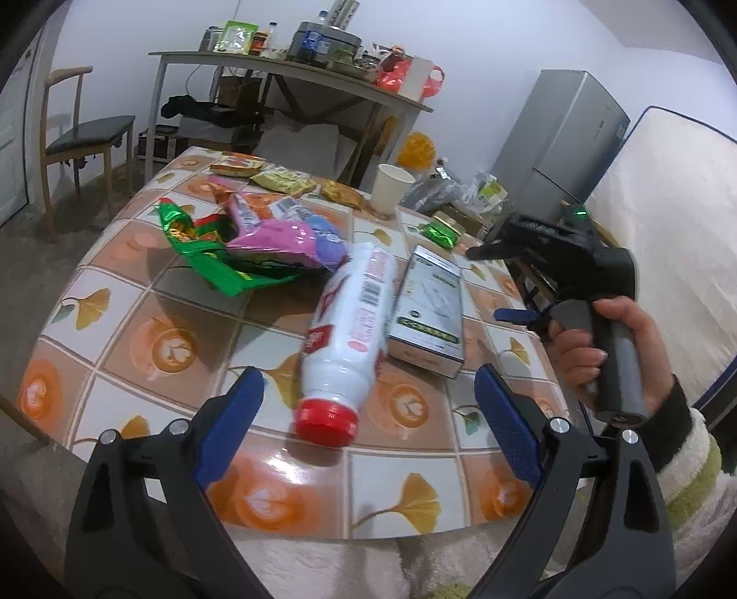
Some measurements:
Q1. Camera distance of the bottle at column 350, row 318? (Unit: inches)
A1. 8.1 inches

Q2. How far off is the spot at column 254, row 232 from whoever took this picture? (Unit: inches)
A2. 8.4 inches

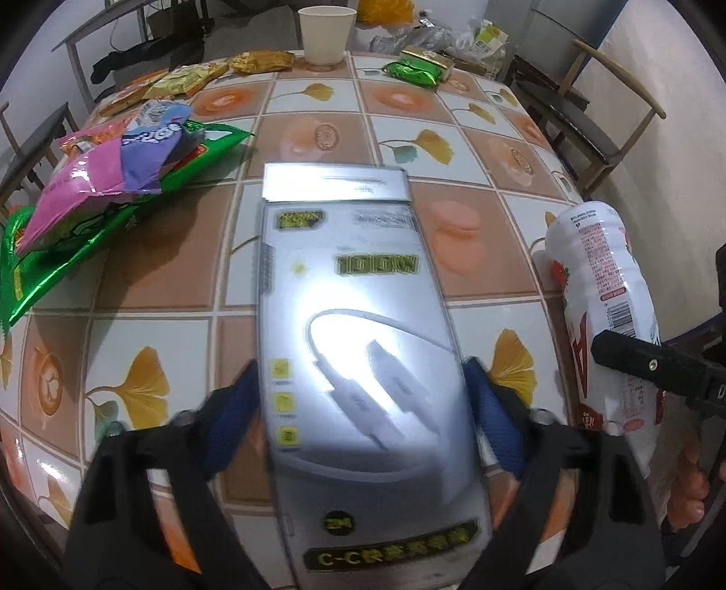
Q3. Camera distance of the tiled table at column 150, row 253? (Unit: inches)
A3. 5.4 inches

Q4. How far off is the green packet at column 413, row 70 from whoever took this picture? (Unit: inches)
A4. 10.9 inches

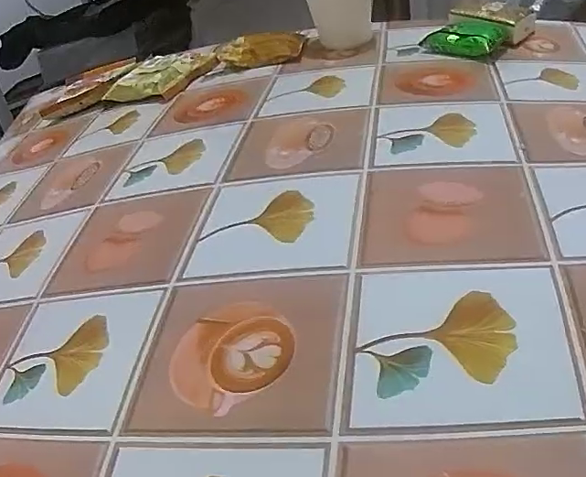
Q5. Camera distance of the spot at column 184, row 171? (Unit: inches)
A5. 16.2 inches

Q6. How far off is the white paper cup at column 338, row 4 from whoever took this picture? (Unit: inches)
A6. 20.7 inches

